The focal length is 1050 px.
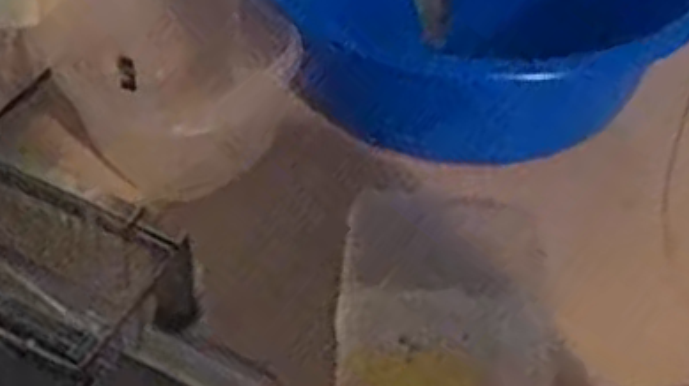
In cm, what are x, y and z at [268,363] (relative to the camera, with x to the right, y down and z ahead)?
(-5.1, 11.5, 71.0)

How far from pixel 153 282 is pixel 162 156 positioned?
0.086 meters

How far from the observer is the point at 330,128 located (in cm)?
86.6

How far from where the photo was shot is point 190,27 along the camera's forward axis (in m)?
0.833

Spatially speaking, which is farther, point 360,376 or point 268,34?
point 268,34

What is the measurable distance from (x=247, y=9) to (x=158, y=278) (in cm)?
23.0

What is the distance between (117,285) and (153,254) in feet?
0.139

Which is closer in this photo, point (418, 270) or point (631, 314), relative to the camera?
point (418, 270)

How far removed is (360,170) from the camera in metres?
0.878

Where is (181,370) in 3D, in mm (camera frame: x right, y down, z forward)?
(-113, 123, 726)

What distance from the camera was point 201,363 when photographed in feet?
2.363

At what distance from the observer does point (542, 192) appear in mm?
964

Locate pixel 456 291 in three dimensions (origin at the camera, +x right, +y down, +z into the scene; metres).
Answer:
(0.078, 0.069, 0.738)

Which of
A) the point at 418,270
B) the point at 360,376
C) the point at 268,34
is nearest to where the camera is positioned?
the point at 360,376

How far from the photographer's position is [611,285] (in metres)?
0.995

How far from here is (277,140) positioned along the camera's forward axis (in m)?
0.876

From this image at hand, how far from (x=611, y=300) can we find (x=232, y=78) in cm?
42.3

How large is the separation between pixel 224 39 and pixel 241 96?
0.164 ft

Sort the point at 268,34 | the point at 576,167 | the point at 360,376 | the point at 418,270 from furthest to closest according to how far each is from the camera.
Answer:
the point at 576,167 > the point at 268,34 > the point at 418,270 > the point at 360,376

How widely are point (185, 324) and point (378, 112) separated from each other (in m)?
0.239

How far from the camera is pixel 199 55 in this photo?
0.848 meters

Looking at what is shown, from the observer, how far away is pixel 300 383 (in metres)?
0.712
